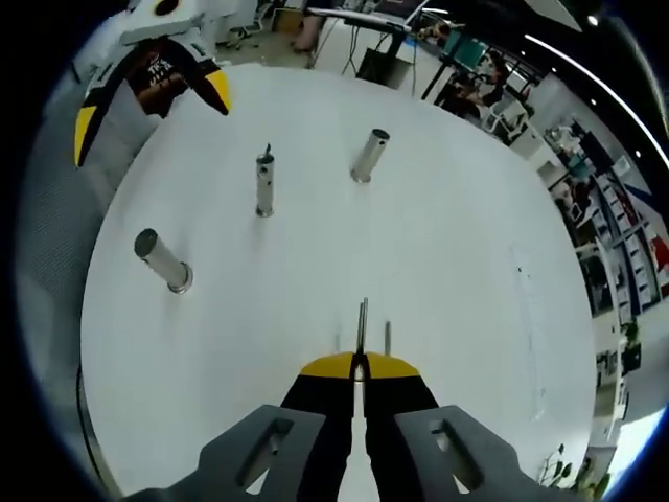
distance from the spot at (254, 317) to the spot at (457, 314) (centimeters) = 19.7
measured depth of the spot at (457, 314) (centimeters) = 21.1
camera-to-spot at (238, 206) distance (centimeters) = 19.0
depth reading for the spot at (483, 320) (centimeters) = 21.8
the spot at (253, 94)–the spot at (238, 206) distance (centimeters) = 25.1
the spot at (469, 167) observed depth (centimeters) = 36.2
